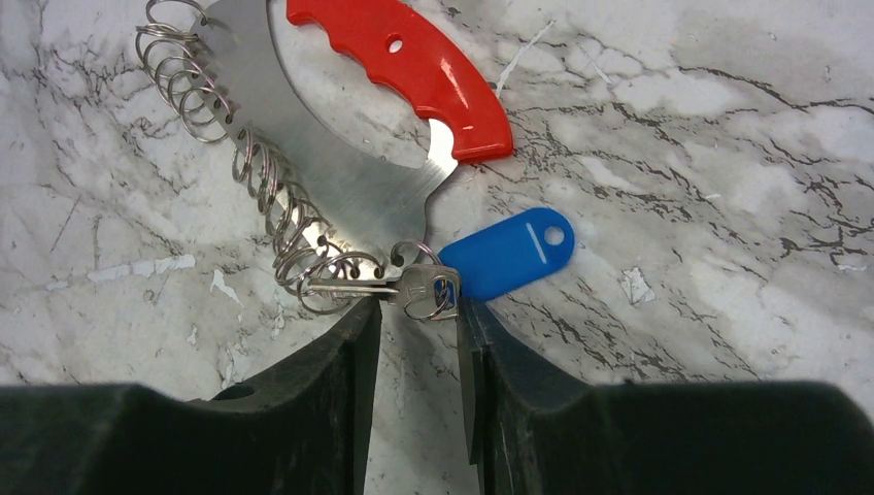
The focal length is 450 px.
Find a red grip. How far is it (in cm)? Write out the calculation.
Position in the image: (426, 71)
Endpoints: (390, 87), (438, 30)
Span in pixels = √((438 - 390)² + (87 - 30)²) = 75 px
Real span ≈ 2.6 cm
Distance from the camera = focal length · real span / span in pixels = 450 · 2.6 / 75 = 15.6 cm
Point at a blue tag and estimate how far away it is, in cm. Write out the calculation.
Position in the image: (517, 252)
Endpoints: (461, 275), (571, 228)
Span in pixels = √((571 - 461)² + (275 - 228)²) = 120 px
Real span ≈ 3.9 cm
Distance from the camera = focal length · real span / span in pixels = 450 · 3.9 / 120 = 14.6 cm
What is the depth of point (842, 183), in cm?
12.5
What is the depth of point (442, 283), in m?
0.15
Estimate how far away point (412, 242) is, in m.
0.16
